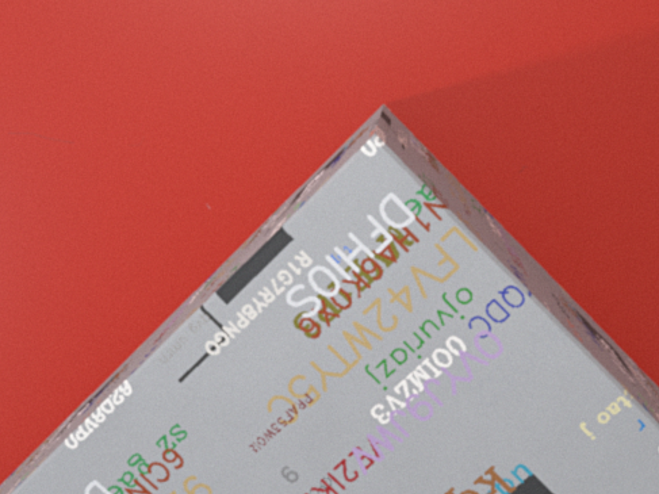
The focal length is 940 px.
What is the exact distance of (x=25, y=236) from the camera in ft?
0.906

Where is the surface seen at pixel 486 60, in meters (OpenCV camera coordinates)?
(0.043, -0.051, 0.255)

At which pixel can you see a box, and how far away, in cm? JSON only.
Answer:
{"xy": [371, 418], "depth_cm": 19.0}

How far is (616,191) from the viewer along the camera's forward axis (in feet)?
0.854

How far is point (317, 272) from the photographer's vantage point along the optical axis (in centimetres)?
18.4

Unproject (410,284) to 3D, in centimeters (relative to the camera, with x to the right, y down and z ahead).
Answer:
(1.6, 0.7, 18.3)

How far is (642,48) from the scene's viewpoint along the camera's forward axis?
252 mm

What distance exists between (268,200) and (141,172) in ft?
0.120

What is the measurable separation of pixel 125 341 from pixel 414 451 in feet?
0.391

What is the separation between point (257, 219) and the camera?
0.270m

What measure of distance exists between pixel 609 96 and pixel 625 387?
0.097 m

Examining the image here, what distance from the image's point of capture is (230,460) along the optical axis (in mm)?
194

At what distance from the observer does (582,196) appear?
261 millimetres

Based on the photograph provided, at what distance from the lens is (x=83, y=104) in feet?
0.874

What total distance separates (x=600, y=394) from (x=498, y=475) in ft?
0.087
